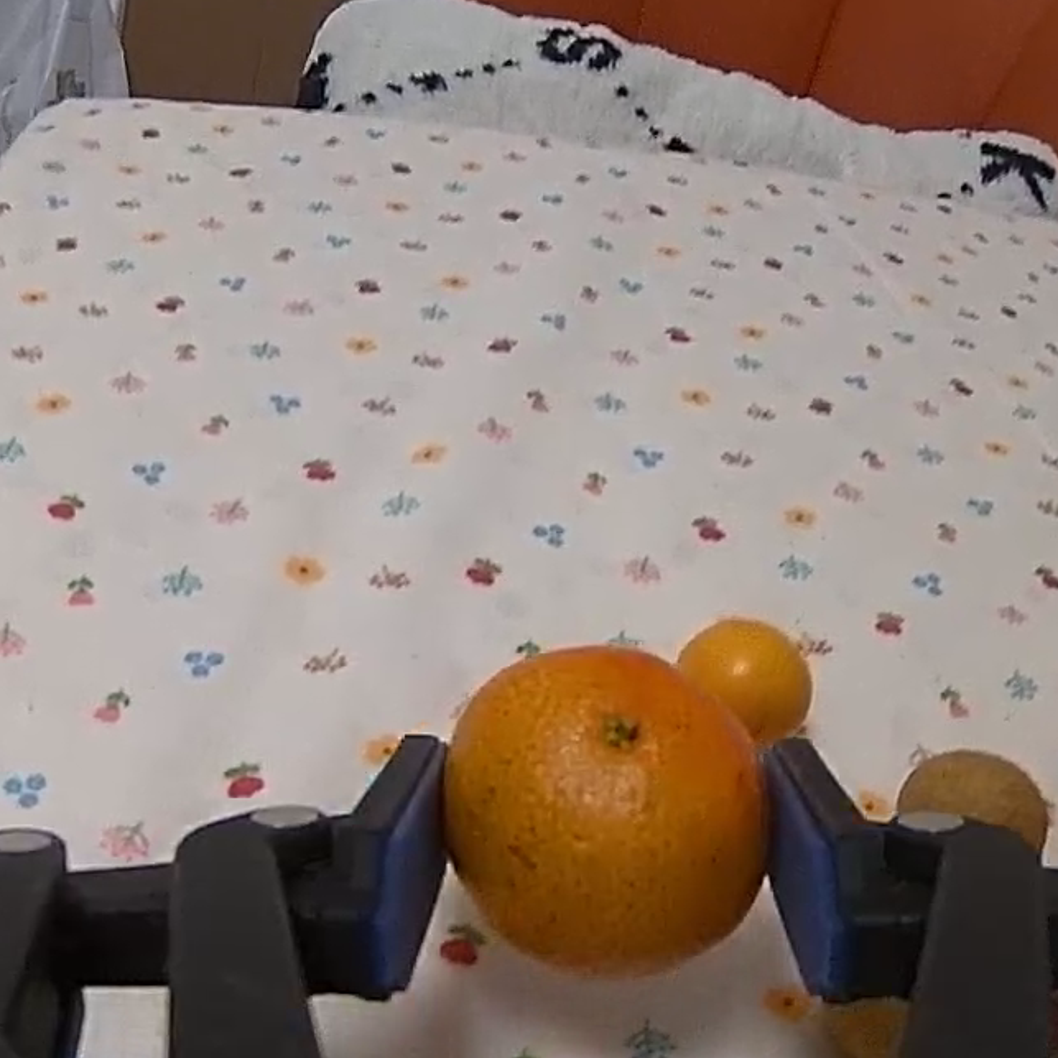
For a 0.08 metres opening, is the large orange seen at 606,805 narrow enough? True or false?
true
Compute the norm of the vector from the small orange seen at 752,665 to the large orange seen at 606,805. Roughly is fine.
roughly 0.09 metres
